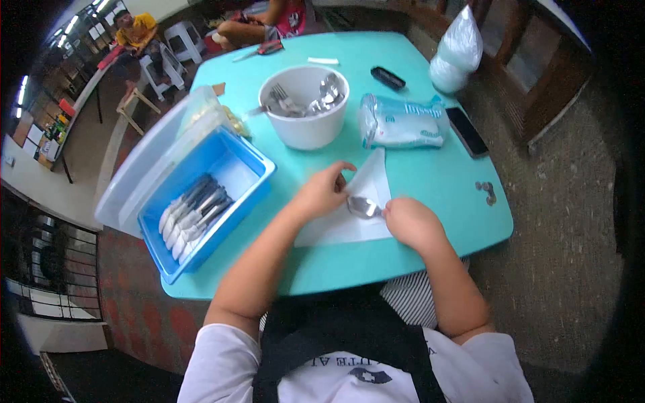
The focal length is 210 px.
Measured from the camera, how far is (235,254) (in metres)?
0.418

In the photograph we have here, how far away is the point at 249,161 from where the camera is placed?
1.449 feet

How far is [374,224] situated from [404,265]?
0.101 meters

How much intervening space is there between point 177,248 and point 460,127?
73.5cm

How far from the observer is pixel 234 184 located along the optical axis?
0.439 m

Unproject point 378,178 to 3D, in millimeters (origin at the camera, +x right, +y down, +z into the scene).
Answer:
(130, -59, 411)

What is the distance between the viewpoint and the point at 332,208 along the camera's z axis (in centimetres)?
33.4

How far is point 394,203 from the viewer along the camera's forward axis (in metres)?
0.313

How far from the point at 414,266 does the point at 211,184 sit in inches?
18.36

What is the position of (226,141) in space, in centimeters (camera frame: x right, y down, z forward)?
(-20.5, -15.3, 42.8)

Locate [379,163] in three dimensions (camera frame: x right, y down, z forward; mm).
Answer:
(134, -93, 416)

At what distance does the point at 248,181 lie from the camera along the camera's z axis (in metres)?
0.442

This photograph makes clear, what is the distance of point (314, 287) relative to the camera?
1.149 feet

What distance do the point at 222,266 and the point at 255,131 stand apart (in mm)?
333

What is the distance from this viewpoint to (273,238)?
1.000ft

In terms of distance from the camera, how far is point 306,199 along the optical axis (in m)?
0.324

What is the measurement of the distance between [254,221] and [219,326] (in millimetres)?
240

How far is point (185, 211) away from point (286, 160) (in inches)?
10.32
